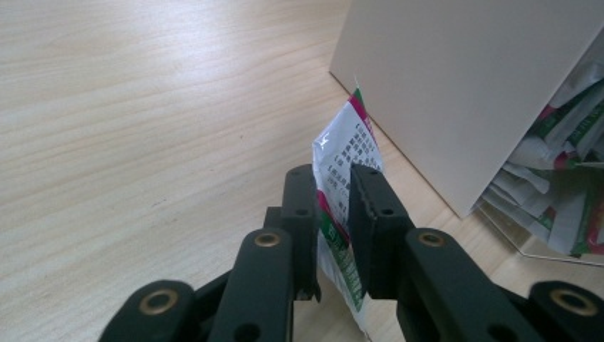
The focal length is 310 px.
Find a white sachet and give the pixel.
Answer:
[346,153]

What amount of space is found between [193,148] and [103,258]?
2.49 inches

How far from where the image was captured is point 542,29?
0.107 meters

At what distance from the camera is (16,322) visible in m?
0.106

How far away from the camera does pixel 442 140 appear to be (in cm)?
15.7

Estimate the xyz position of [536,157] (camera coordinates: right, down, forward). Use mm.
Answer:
(102, -6, 133)

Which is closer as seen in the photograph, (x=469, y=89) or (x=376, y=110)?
(x=469, y=89)

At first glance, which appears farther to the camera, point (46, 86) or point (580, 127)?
point (46, 86)

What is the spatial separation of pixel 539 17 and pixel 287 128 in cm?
12.0

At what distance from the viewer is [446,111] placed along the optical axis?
0.149m

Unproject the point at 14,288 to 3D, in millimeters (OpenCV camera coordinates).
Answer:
(-104, 42, 111)

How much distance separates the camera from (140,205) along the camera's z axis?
13.7 cm

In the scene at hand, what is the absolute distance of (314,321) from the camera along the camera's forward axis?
128mm

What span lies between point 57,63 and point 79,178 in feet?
0.254

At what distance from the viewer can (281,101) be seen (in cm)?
19.0

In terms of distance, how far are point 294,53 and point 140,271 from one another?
167 millimetres

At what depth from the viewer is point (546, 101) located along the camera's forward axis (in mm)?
115

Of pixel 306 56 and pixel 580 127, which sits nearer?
pixel 580 127
